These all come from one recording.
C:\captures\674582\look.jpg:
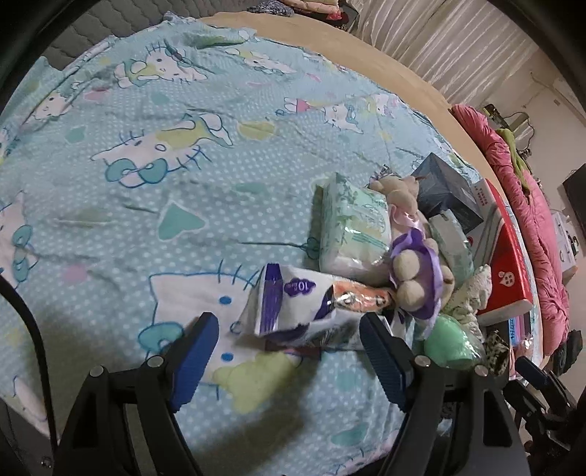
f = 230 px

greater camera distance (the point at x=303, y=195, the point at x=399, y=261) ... the point at x=303, y=195
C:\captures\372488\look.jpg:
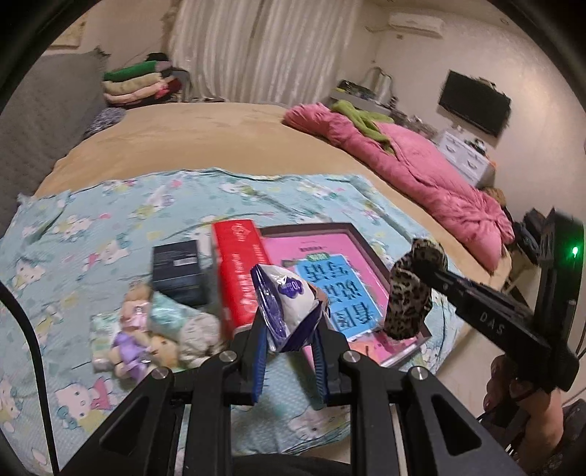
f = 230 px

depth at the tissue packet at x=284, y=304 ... 10.8 centimeters
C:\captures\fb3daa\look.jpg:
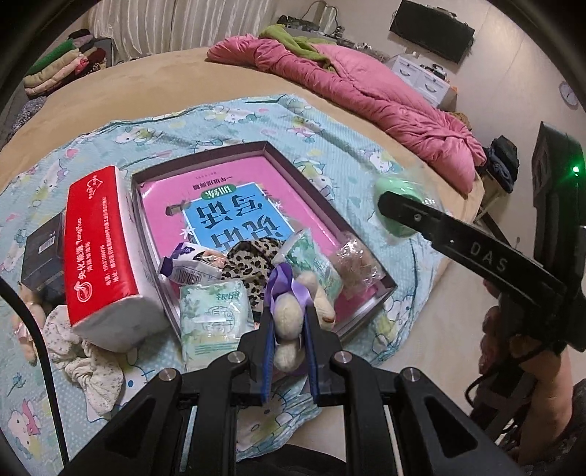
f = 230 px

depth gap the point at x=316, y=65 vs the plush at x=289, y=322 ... 57.8 centimeters
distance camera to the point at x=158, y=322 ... 17.2 centimeters
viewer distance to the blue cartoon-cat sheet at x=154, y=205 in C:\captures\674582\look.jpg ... 11.8 centimeters
